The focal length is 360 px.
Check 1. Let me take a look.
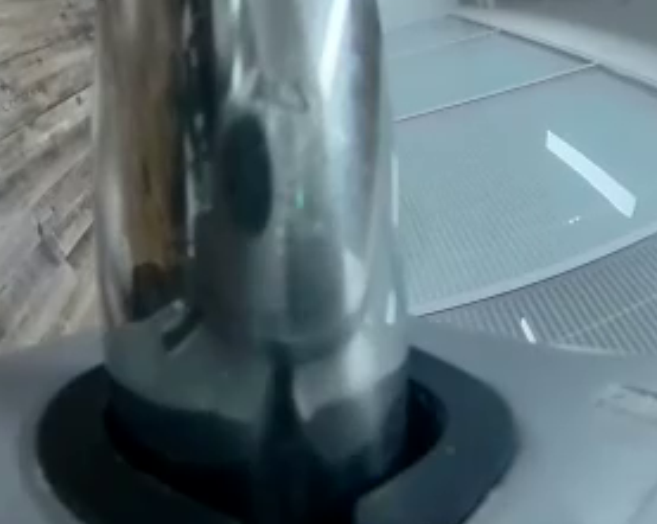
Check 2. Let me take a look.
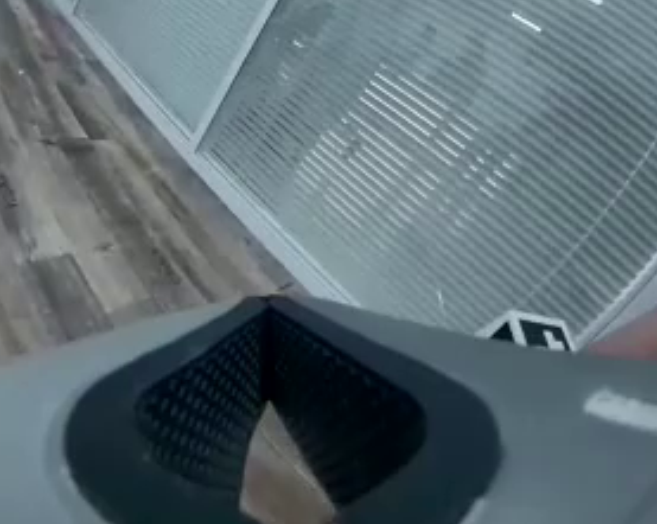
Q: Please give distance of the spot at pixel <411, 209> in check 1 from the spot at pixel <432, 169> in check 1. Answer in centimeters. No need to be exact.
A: about 25 centimeters
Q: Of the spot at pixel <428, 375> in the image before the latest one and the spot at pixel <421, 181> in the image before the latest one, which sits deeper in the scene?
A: the spot at pixel <421, 181> in the image before the latest one
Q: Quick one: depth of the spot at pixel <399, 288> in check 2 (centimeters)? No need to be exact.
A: about 97 centimeters
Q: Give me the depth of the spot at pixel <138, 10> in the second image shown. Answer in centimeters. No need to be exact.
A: about 101 centimeters
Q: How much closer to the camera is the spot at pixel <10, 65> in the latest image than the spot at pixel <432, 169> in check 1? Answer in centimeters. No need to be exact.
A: 73 centimeters
